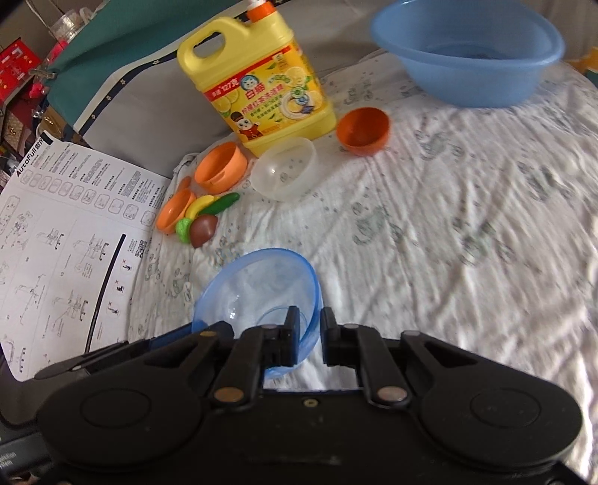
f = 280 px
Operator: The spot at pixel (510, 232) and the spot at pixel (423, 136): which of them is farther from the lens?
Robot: the spot at pixel (423, 136)
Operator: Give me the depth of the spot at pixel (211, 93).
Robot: roughly 32.1 centimetres
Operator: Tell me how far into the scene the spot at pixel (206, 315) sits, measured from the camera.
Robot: roughly 17.3 centimetres
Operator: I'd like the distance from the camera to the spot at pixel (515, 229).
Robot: roughly 19.9 centimetres
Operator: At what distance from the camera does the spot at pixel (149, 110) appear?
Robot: roughly 49.3 centimetres
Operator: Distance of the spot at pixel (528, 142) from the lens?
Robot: roughly 22.4 centimetres
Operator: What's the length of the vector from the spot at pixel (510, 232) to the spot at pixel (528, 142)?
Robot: roughly 12.7 centimetres
